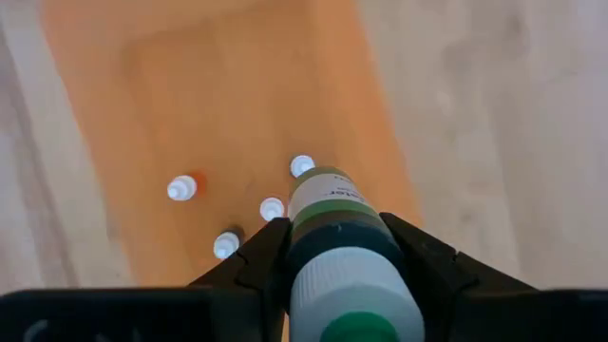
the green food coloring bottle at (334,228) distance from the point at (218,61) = 22 cm
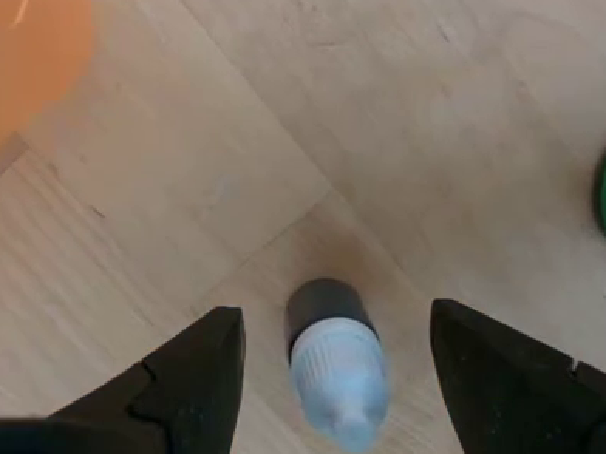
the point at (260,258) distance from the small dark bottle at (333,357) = 4 cm
